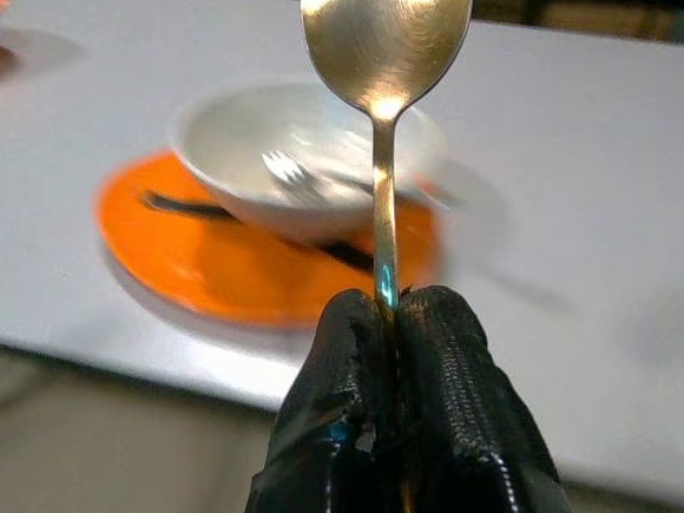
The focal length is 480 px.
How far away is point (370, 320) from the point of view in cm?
8.2

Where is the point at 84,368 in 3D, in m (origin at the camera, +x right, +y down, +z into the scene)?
(-0.130, 0.057, 0.244)

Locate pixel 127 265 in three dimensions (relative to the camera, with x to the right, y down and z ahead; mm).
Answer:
(-122, 5, 275)

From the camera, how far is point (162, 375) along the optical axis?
0.770ft

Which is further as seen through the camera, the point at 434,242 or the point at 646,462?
the point at 434,242

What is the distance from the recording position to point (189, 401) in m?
0.234

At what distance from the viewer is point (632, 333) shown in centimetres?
26.1

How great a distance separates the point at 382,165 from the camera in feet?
0.391

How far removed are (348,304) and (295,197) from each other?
0.758 ft

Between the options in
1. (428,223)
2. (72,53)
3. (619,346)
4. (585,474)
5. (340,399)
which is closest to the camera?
(340,399)

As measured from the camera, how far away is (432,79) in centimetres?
12.1

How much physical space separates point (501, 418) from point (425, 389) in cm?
1.1

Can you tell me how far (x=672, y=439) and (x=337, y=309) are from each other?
21.7cm

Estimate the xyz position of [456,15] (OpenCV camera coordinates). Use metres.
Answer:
(0.029, -0.060, 0.119)

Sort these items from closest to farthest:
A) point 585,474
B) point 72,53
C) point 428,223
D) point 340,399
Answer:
point 340,399
point 585,474
point 428,223
point 72,53

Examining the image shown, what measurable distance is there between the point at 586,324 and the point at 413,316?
223 mm

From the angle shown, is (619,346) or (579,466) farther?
(619,346)

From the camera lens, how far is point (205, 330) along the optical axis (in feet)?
0.833

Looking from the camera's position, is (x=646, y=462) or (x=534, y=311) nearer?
(x=646, y=462)

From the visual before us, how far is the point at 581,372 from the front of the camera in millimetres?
242

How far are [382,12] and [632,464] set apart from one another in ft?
0.706

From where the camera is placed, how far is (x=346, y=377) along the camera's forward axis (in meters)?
0.066

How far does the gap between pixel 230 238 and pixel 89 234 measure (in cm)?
9.2
